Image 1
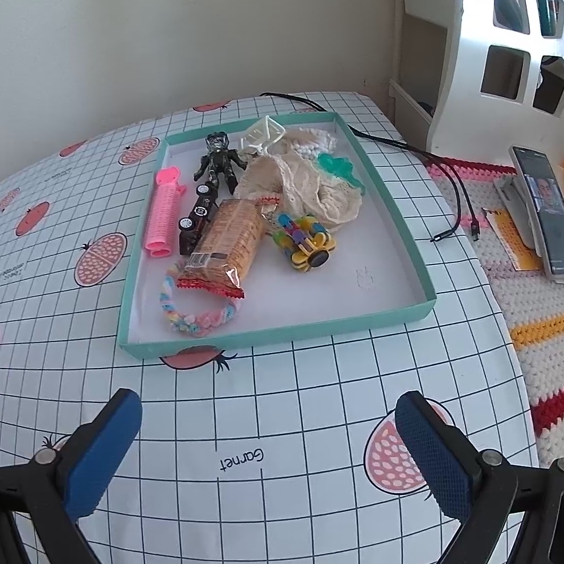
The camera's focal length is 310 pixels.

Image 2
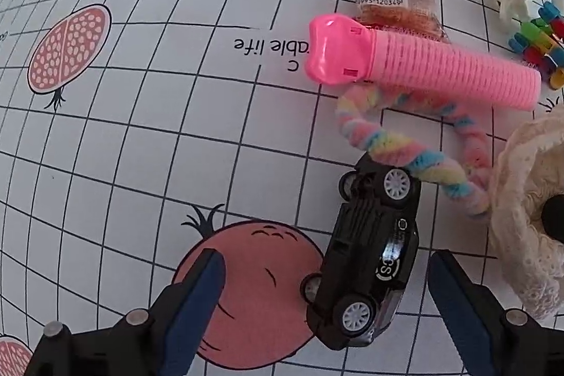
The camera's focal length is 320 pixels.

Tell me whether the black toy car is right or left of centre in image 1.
left
